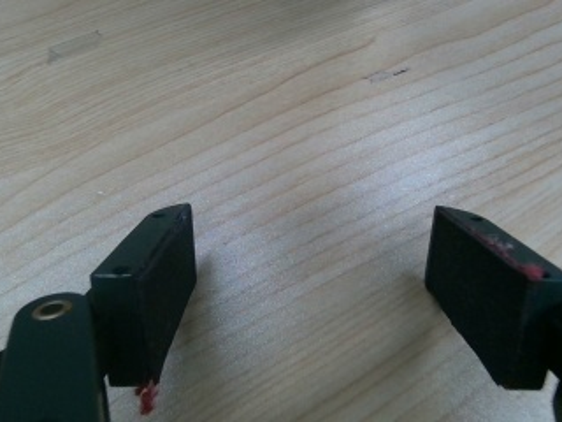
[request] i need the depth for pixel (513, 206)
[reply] I'd estimate 12.2 cm.
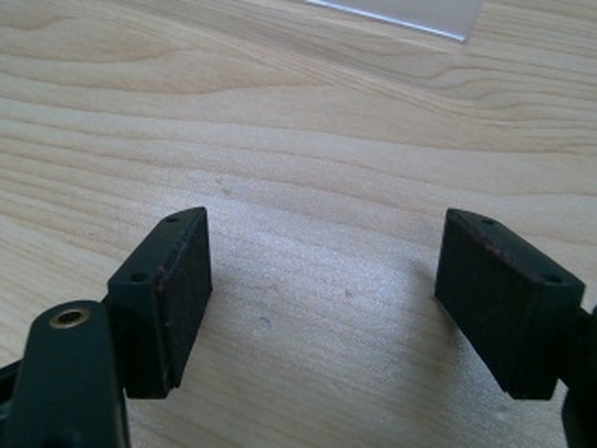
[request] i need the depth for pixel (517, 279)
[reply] I'd estimate 6.6 cm.
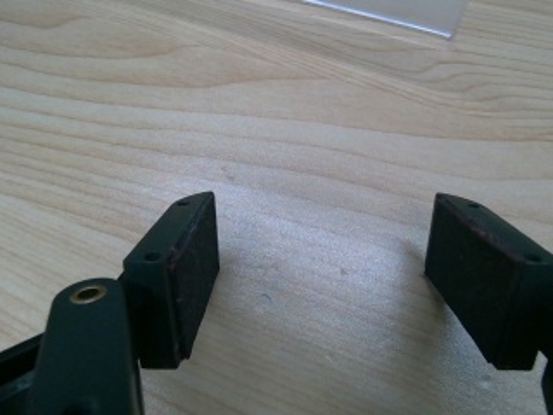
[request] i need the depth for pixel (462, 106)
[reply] I'd estimate 13.3 cm.
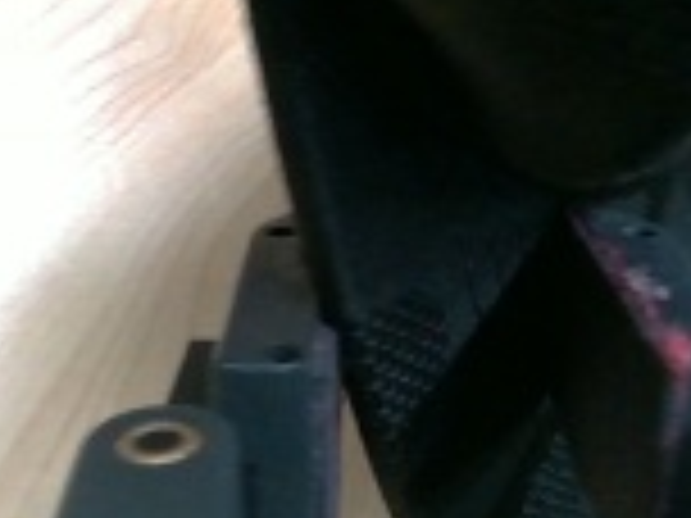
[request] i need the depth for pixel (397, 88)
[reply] I'd estimate 9.5 cm.
